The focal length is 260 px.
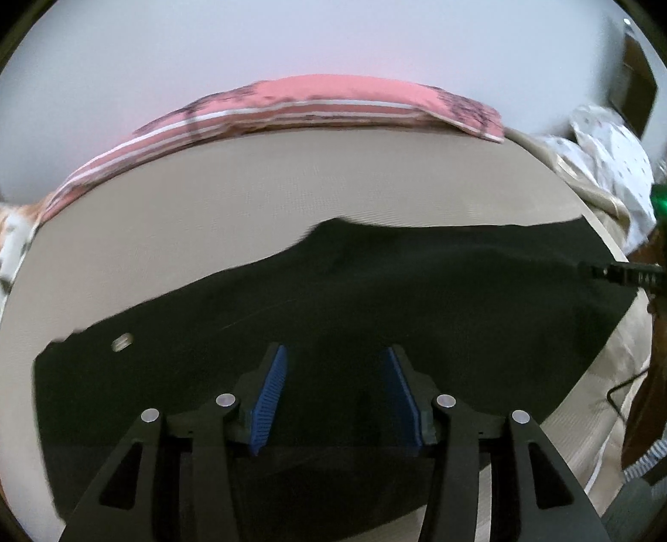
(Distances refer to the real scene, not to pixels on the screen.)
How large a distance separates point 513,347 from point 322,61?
0.622 metres

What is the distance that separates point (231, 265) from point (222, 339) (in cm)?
7.7

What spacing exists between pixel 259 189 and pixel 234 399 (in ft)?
0.858

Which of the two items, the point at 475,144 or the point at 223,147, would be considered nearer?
the point at 223,147

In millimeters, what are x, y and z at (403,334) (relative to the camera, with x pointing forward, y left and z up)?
(176, -49, -44)

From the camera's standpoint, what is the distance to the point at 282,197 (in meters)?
0.282

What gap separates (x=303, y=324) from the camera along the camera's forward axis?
176mm

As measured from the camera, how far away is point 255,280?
203 millimetres

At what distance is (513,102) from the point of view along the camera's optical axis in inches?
23.00

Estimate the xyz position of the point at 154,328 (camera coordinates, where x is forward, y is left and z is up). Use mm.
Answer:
(166, 139, -43)

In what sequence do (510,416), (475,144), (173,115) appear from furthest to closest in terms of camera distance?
(475,144)
(173,115)
(510,416)

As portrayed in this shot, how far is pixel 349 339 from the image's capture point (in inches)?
6.70

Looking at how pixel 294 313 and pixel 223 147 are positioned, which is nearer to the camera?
pixel 294 313

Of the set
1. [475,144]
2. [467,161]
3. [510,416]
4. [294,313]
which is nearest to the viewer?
[510,416]

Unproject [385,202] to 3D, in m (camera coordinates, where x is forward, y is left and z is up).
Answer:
(0.289, -0.058, 0.078)

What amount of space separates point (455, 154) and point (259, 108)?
33.9 centimetres

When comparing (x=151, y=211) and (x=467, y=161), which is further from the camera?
(x=467, y=161)

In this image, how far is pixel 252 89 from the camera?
1.142 feet

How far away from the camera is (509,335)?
17.8 centimetres

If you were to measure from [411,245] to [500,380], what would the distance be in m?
0.141

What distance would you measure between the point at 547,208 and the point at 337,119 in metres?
0.399

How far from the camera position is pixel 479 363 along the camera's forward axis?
16.4 cm

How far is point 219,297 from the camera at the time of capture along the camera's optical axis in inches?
7.48
